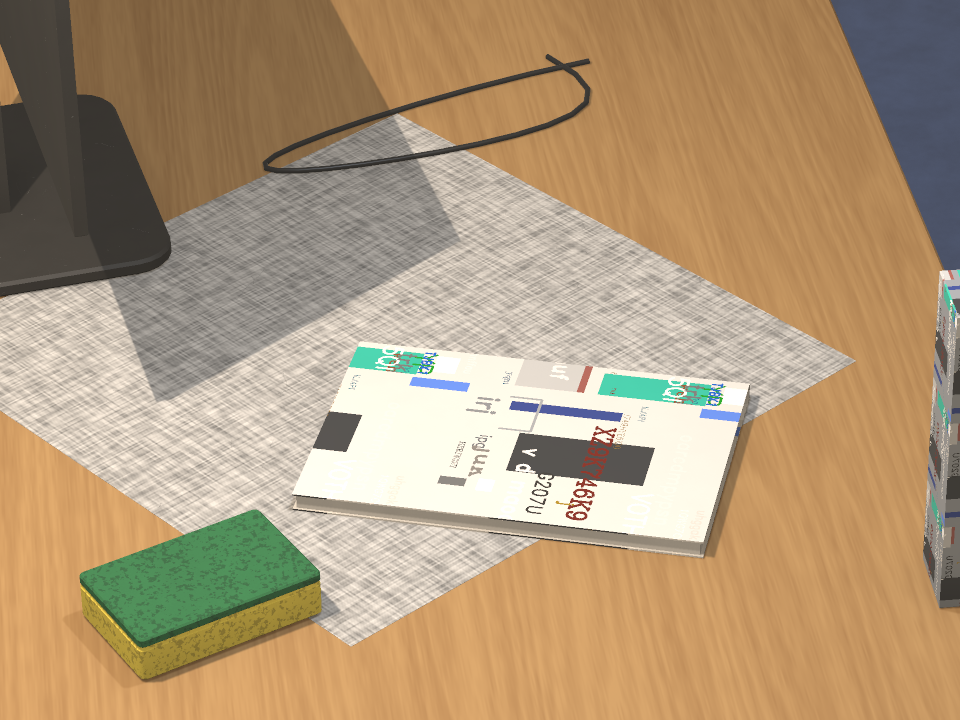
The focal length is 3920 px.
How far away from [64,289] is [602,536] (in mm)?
425

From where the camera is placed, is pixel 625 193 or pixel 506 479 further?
pixel 625 193

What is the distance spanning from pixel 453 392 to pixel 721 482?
173 mm

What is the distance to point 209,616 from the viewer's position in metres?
2.095

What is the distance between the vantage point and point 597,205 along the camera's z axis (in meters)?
2.494

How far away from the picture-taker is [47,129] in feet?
7.367

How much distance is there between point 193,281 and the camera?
2425mm

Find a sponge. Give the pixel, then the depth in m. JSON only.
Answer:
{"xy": [200, 593], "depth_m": 2.111}

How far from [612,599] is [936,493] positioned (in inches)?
7.33

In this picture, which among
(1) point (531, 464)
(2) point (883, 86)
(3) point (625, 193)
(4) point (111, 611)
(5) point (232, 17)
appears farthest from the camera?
(2) point (883, 86)

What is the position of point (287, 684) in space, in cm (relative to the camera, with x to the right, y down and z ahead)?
(-10.3, 17.3, 209.0)

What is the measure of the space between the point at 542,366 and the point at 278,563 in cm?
26.1

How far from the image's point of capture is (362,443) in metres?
2.257

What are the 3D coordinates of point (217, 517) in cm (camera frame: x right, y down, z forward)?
(-14.8, 8.9, 221.7)

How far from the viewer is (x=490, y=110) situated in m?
2.596

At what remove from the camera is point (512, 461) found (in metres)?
2.239

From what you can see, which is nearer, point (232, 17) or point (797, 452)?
point (797, 452)

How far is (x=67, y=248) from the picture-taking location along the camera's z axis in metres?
2.441
